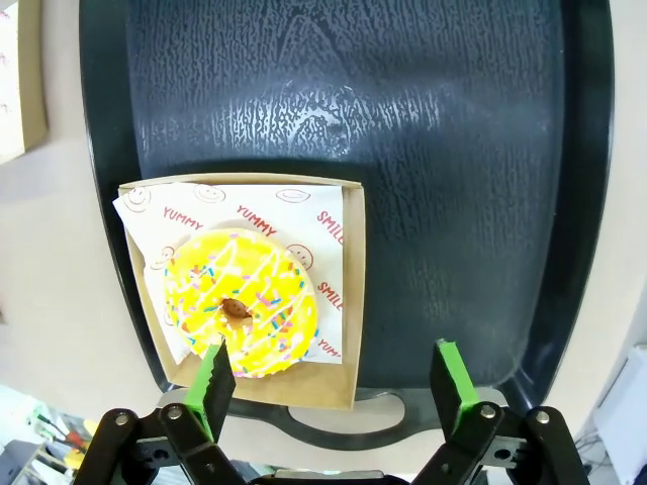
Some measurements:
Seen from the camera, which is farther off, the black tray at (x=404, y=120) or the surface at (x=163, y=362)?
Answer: The surface at (x=163, y=362)
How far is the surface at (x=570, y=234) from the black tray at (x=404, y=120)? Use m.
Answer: Approximately 0.116 m
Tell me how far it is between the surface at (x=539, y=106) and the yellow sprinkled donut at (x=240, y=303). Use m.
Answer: Approximately 0.196 m
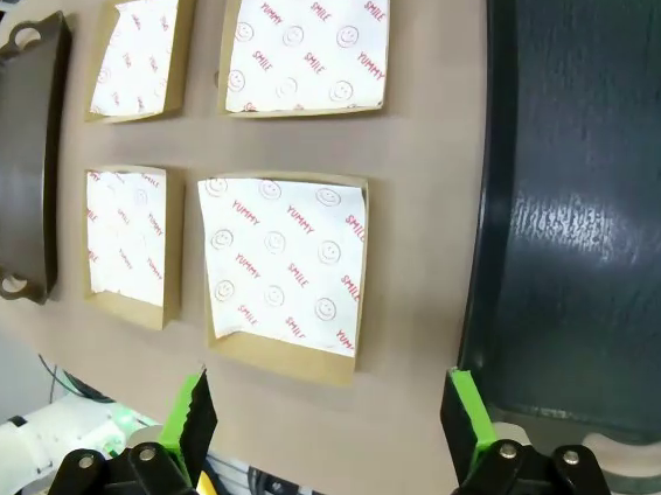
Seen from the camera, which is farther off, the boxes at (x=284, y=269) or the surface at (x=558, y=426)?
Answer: The boxes at (x=284, y=269)
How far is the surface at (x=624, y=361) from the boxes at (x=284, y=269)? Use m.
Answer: Approximately 0.260 m
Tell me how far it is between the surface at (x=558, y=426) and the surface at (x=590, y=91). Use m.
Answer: Approximately 0.225 m
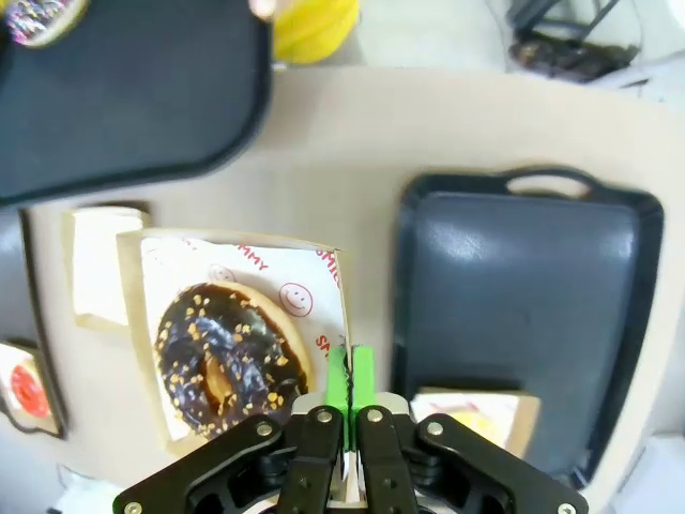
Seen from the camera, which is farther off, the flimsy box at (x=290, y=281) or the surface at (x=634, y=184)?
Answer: The surface at (x=634, y=184)
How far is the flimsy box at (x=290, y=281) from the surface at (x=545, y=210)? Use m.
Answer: Approximately 0.290 m
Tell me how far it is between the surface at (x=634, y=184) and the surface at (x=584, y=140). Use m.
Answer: Approximately 0.077 m
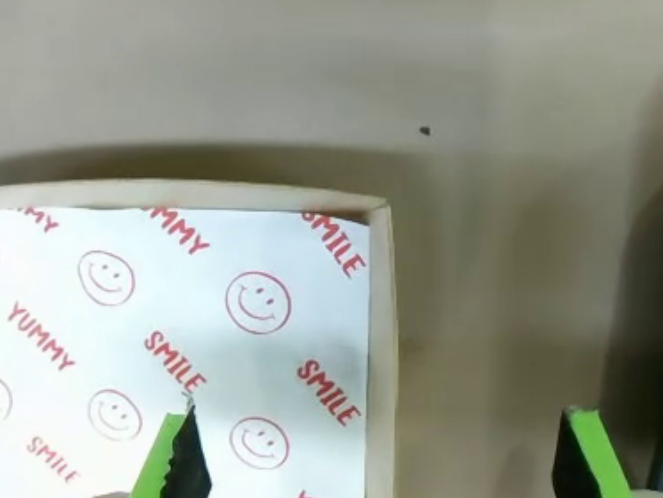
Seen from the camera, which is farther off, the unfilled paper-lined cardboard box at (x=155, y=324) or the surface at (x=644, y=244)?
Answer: The unfilled paper-lined cardboard box at (x=155, y=324)
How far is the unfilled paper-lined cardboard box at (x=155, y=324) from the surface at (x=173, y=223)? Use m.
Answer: Approximately 0.030 m
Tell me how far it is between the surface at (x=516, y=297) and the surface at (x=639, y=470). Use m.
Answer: Approximately 0.069 m
